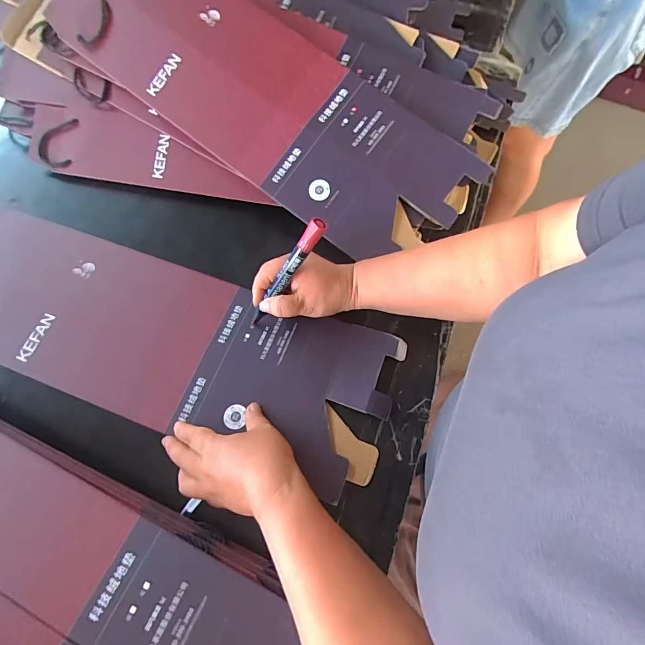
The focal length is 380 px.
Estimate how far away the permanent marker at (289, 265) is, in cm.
41.9
